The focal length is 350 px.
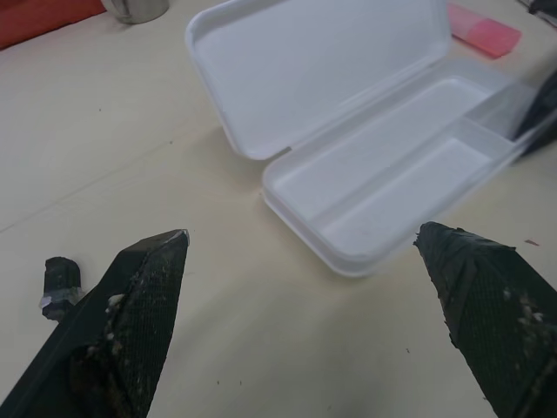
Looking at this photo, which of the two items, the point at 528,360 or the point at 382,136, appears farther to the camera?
the point at 382,136

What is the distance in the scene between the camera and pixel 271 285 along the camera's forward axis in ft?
0.647

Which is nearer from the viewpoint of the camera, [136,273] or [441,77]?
[136,273]

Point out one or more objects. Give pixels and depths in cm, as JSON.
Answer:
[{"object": "small black cap", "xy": [59, 283], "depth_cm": 19.4}]

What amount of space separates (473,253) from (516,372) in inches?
0.94

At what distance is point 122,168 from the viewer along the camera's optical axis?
27.3 cm

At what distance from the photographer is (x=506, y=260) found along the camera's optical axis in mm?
70

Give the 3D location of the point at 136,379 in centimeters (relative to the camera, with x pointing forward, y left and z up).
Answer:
(6.5, 2.7, -3.2)

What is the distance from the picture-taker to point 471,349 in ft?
0.250

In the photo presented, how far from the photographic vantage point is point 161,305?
0.078m

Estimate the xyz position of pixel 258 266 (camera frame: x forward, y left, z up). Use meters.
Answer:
(0.205, 0.012, -0.033)

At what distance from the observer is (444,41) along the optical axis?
308mm

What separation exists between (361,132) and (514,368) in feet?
0.706

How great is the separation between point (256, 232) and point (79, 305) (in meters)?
0.157

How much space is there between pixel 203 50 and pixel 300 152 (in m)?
0.092

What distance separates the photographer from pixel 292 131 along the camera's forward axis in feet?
0.832

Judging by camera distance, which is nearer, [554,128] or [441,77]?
[554,128]

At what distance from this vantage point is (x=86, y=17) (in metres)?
0.448
